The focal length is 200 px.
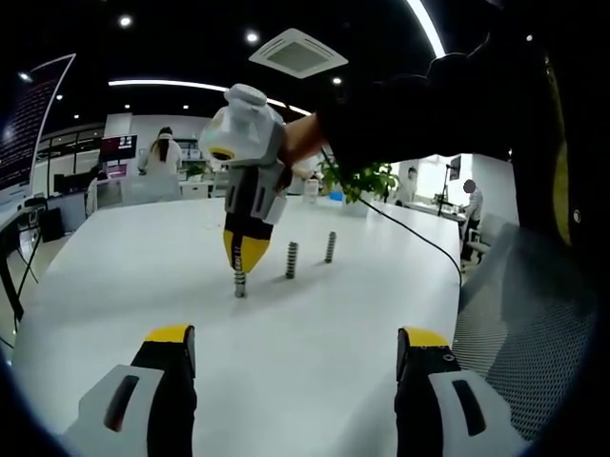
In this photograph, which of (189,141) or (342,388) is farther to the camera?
(189,141)

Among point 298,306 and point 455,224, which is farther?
point 455,224

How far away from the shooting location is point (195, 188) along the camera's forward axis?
2.58 meters

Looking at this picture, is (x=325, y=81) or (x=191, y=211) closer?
(x=191, y=211)

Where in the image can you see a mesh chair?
[534,313]

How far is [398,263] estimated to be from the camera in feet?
1.34

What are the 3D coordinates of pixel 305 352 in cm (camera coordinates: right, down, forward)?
(0.6, 11.0, 16.9)

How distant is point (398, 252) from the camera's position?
0.48 m

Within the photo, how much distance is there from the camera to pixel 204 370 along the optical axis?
129 millimetres

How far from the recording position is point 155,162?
169.1cm

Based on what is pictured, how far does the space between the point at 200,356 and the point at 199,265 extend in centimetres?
20.1

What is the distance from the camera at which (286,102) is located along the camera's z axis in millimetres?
3853

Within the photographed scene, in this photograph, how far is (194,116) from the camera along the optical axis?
4.11 m

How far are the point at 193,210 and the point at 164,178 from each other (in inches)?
28.84

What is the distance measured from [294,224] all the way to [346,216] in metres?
0.34

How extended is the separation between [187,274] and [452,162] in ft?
10.70

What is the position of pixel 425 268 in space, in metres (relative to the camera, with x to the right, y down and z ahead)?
(0.287, 0.070, 0.389)

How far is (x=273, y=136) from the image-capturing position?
7.28 inches
